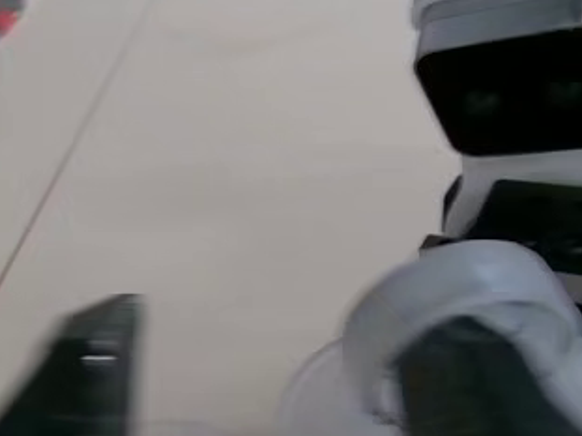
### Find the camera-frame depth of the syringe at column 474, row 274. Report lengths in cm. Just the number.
10.1

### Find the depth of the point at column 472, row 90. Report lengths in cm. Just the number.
17.7

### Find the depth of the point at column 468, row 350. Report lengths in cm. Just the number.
9.0

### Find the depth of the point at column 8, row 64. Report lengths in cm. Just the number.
57.8

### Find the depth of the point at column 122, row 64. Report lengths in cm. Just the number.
58.5

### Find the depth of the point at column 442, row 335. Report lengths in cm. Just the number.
9.4

